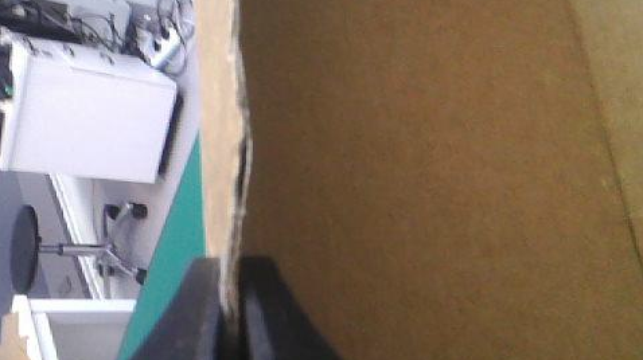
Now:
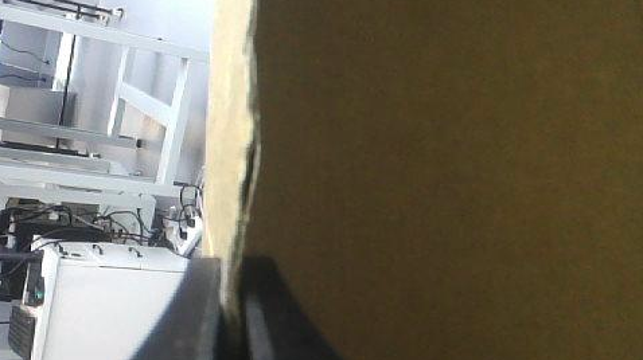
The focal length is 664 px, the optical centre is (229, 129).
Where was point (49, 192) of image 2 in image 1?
out of view
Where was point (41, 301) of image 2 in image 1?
[10, 97]
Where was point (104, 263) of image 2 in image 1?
[75, 66]
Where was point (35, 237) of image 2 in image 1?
[2, 29]
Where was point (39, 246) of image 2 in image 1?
[7, 39]
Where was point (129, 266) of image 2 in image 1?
[102, 72]
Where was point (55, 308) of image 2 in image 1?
[25, 106]
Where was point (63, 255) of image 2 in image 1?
[34, 52]
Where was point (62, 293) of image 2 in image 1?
[32, 92]
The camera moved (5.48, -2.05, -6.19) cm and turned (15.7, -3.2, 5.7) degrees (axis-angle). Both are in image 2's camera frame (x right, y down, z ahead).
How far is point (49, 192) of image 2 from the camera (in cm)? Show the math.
Same point in image 1: out of view, so can't triangulate
Depth ~ 279.7 cm
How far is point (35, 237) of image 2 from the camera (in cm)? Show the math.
Same point in image 1: (2, 29)
Lens distortion: small
With the camera's turn undone = (2, 29) rotated by (-15.7, 3.2, -5.7) degrees = (43, 233)
Disparity in x = 43 - 35 = 8 px, too small to triangulate
Depth ~ 272.8 cm
